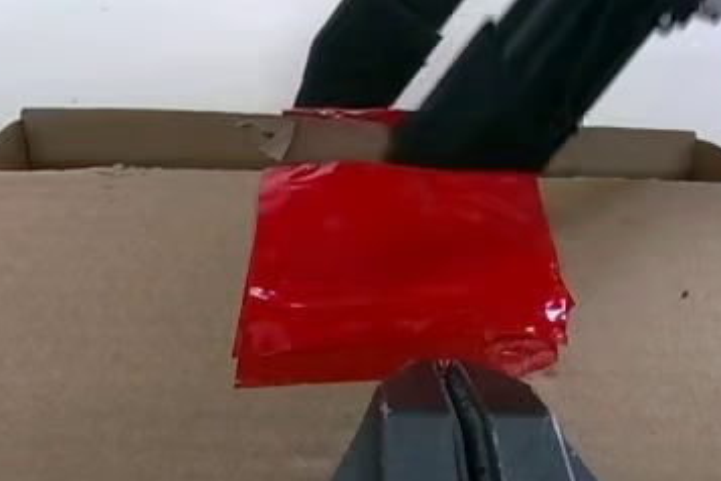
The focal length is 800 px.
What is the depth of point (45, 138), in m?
0.166
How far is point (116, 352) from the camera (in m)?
0.112
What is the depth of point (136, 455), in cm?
10.1
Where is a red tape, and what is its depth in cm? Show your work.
Location: (384, 267)
Edge pixels: (248, 276), (556, 263)
Apparent size = sqrt((556 - 248)**2 + (276 - 263)**2) = 308 px
Actual size ~ 4.8 cm
Depth = focal length * actual size / apparent size = 800 * 4.8 / 308 = 12.5 cm
